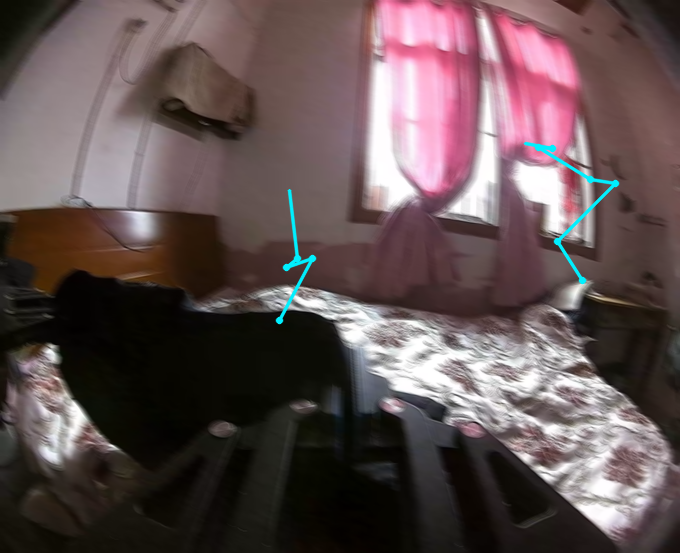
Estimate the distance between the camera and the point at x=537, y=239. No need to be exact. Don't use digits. one hundred thirty-four centimetres
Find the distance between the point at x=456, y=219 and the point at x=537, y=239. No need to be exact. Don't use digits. fifty-eight centimetres
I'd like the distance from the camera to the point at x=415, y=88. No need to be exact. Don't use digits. one hundred thirty-one centimetres
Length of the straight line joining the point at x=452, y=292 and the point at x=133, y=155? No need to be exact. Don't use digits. one hundred ninety-six centimetres
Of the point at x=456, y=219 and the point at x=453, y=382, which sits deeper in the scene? the point at x=456, y=219
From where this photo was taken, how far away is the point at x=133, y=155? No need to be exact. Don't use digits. ninety centimetres
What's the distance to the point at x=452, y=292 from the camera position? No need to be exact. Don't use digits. one hundred forty-nine centimetres
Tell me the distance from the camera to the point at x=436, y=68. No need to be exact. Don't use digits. one hundred twenty-two centimetres
